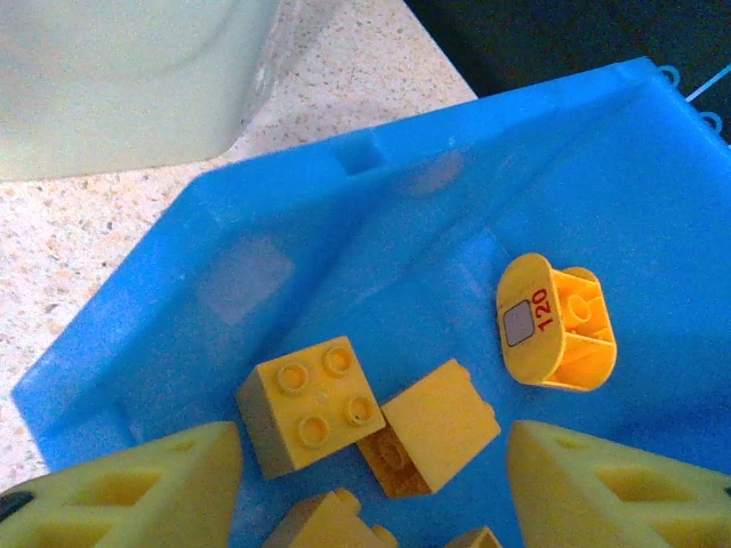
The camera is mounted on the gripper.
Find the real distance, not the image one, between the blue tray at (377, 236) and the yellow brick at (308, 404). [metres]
about 0.053 metres
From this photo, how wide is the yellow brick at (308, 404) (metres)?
about 0.042 metres
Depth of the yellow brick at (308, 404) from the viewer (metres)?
about 0.132 metres
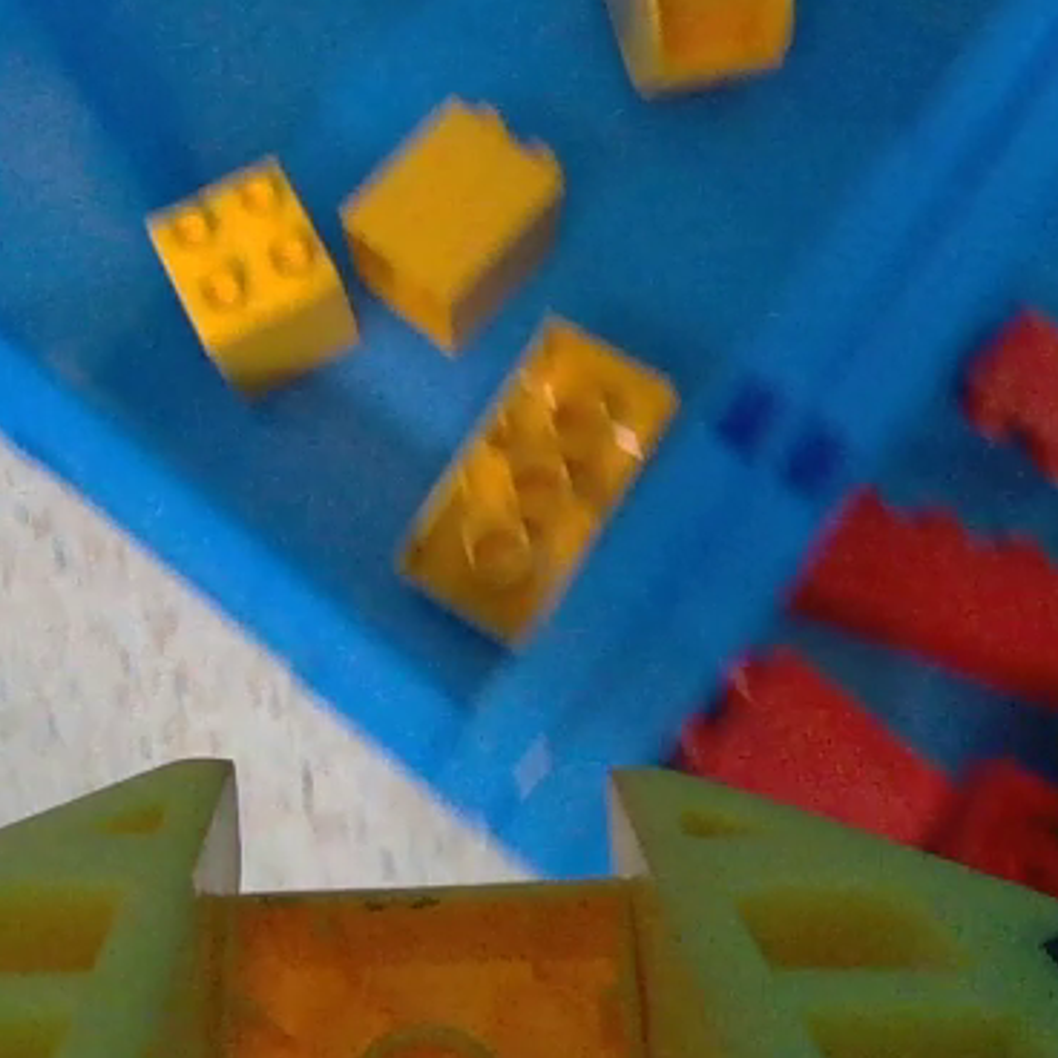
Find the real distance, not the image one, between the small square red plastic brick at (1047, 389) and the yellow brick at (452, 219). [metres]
about 0.127 metres
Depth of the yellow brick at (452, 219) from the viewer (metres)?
about 0.246 metres
